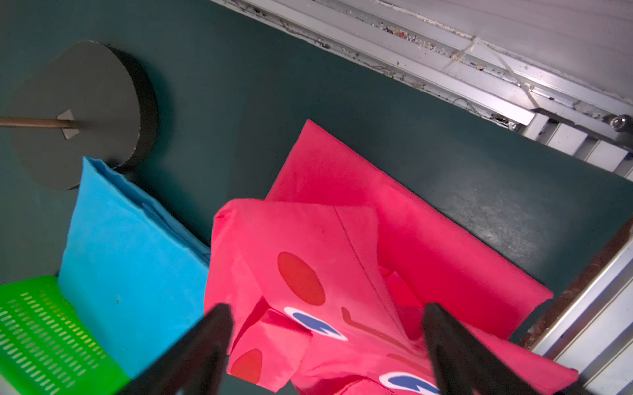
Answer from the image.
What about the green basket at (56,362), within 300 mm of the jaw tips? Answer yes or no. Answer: no
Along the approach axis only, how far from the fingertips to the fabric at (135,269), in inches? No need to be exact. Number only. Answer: 5
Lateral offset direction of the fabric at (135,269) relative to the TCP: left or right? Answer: left
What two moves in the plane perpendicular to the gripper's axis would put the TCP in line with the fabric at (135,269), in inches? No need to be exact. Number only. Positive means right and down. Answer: -9, 4
